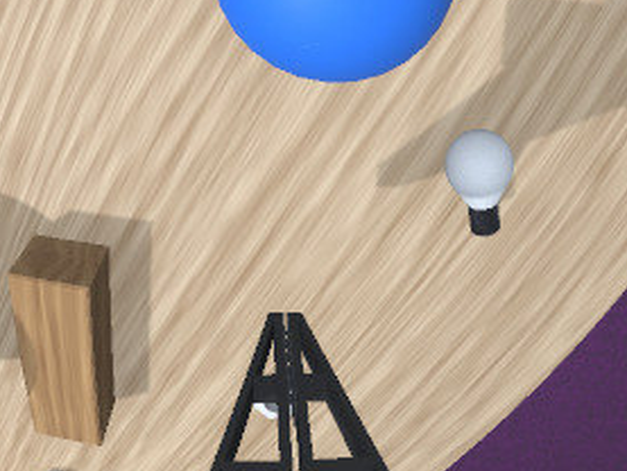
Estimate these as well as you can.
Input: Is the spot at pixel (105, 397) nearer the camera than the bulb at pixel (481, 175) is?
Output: nope
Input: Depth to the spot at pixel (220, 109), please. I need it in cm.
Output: Estimated at 18.7 centimetres.
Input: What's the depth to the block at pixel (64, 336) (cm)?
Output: That's 19.6 centimetres.
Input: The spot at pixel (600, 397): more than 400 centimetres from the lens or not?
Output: nope
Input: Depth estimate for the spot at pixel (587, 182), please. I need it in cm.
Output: Looks like 21.5 centimetres.
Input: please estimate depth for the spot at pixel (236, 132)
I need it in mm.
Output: Maybe 192 millimetres.
